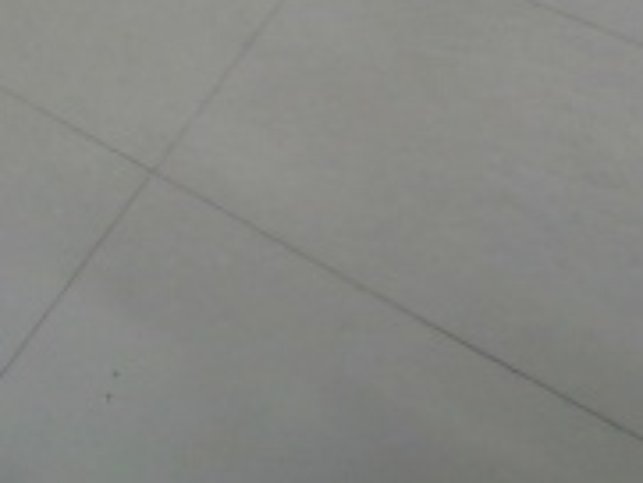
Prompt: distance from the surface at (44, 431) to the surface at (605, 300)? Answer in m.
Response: Approximately 0.130 m

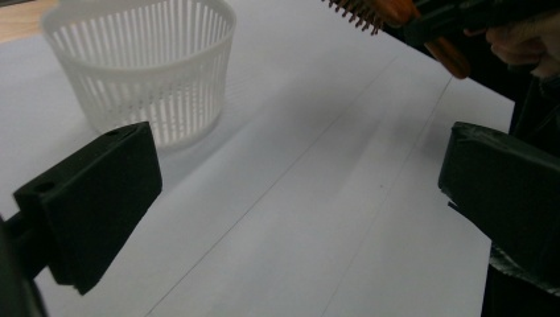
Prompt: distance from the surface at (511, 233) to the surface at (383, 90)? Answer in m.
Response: Approximately 0.371 m

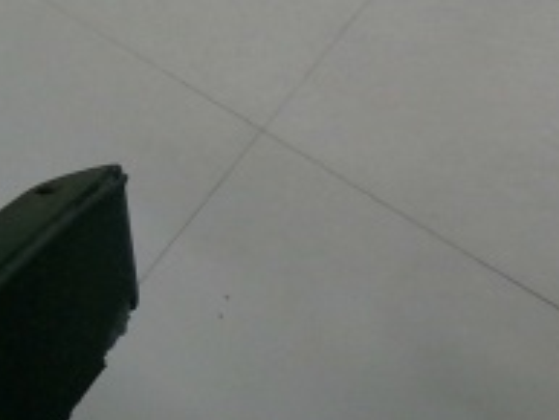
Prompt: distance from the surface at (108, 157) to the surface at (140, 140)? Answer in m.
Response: Approximately 0.011 m

